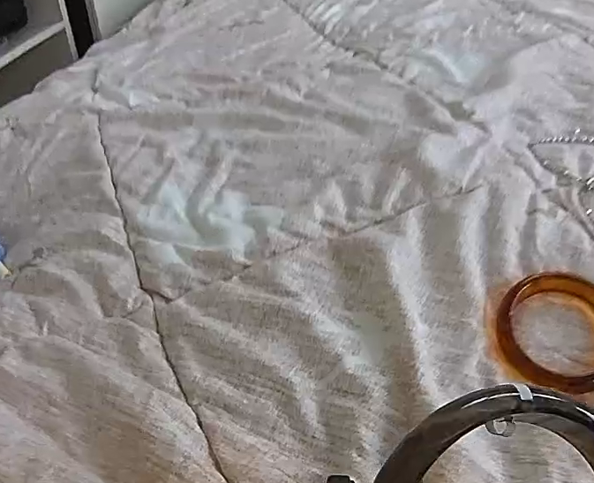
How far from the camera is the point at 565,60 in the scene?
1.735ft

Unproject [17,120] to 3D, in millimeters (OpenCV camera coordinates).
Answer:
(-310, -146, 539)

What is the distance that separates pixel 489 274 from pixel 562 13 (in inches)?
23.84

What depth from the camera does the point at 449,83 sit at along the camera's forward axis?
1.599 ft

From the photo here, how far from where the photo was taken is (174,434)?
0.24 meters

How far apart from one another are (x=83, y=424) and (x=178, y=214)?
0.523 feet

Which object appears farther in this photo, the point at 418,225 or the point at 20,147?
the point at 20,147

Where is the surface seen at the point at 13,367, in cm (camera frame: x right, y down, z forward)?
(-17.4, 6.7, 29.2)

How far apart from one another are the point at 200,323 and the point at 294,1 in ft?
2.09

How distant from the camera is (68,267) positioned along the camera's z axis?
35.3 centimetres

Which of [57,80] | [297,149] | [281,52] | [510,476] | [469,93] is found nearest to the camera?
[510,476]

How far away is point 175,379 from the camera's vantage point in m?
0.27

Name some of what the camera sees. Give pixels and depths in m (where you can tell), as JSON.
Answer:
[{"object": "dark tortoiseshell bangle", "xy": [591, 459]}, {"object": "bed", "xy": [274, 106], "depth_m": 0.465}]

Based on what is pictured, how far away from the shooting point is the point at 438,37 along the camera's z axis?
59.0cm

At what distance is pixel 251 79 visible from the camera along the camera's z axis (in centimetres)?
54.2

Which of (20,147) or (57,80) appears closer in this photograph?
(20,147)

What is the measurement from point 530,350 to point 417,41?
42.9 centimetres

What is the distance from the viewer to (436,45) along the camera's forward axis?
0.57m
